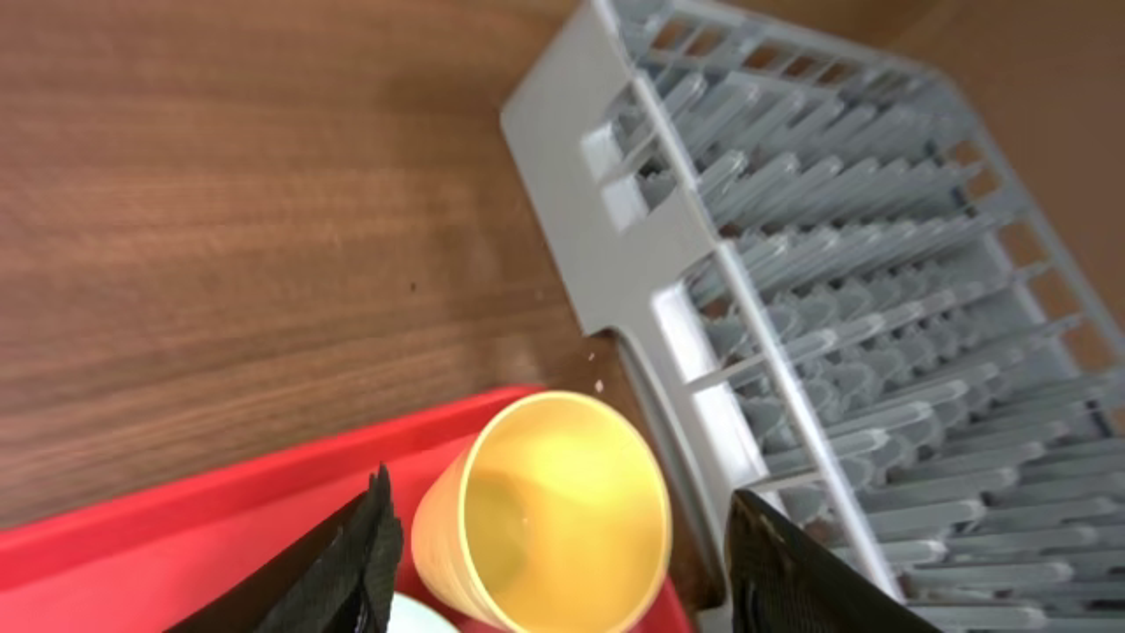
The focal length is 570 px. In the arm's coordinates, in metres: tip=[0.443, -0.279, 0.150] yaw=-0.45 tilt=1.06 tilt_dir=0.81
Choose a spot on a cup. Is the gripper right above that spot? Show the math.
Cup: at (547, 530)
Spot straight below the gripper: (359, 587)
Error right in the image ~ 0.065 m
Error up in the image ~ 0.022 m
Image right, in the arm's axes = (cos(yaw), sin(yaw)) = (cos(-0.45), sin(-0.45)) = (0.900, -0.435)
Image up, in the arm's axes = (-sin(yaw), cos(yaw)) = (0.435, 0.900)
Move = error right * image right + error up * image up = 0.065 * (0.900, -0.435) + 0.022 * (0.435, 0.900) = (0.068, -0.008) m
Goal = tip + move = (0.443, -0.279) + (0.068, -0.008) = (0.511, -0.287) m
Length of the move = sqrt(0.068**2 + (-0.008)**2) = 0.068 m
Lined up (within 0.02 m)? 0.068 >= 0.02, so no
